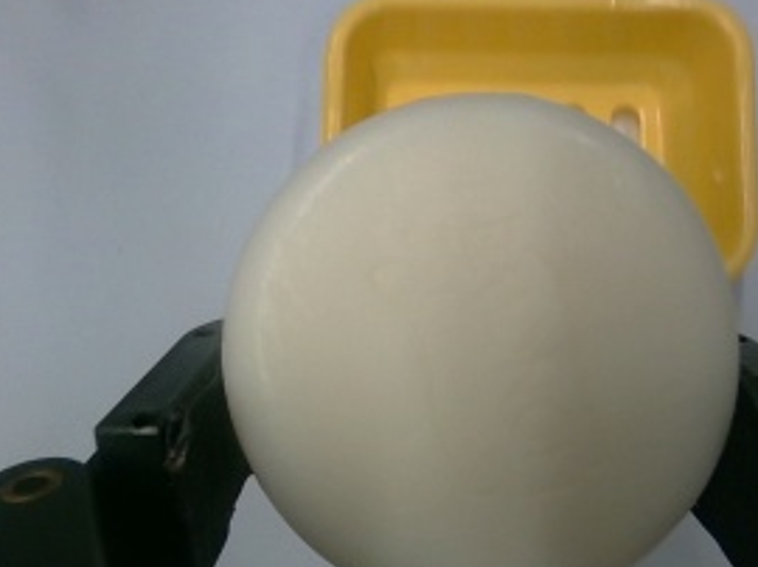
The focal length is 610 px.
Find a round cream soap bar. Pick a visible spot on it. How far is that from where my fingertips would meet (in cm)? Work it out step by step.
Where the fingertips would meet: at (445, 363), depth ≈ 11.2 cm
Round cream soap bar: at (484, 315), depth ≈ 6.0 cm
Forward = object depth − fingertip depth = 6.0 − 11.2 = -5.2 cm
Right of the fingertips ≈ 0.0 cm
Down from the fingertips ≈ -0.8 cm
Distance = √(forward² + right² + down²) = √((-5.2)² + 0.0² + (-0.8)²) = 5.3 cm
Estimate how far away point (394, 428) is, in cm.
6.2
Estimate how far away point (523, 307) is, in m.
0.060
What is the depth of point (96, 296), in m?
0.217
